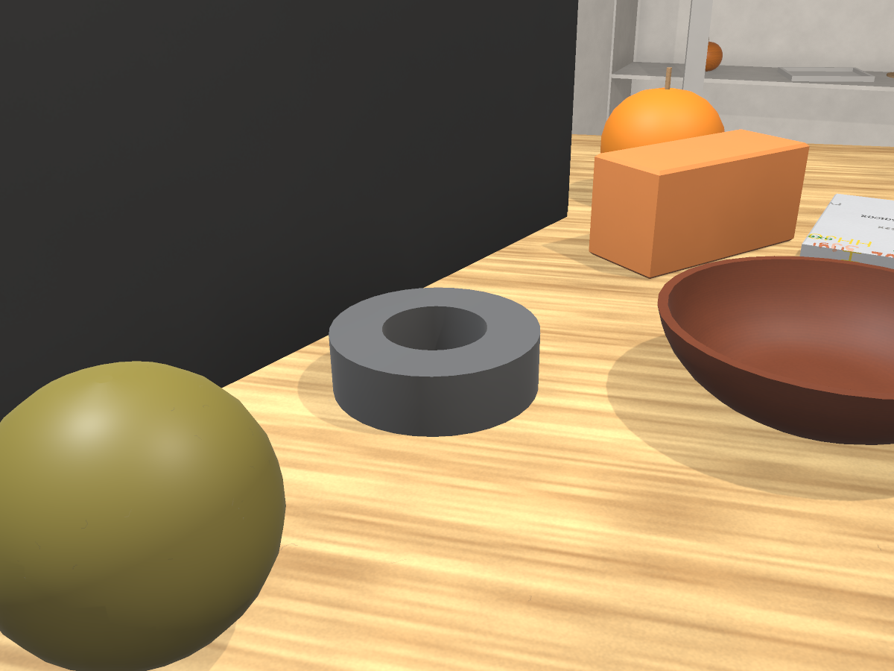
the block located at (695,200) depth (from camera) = 335 millimetres
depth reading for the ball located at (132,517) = 132 millimetres
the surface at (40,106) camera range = 195 millimetres
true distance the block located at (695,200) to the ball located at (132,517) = 265 millimetres
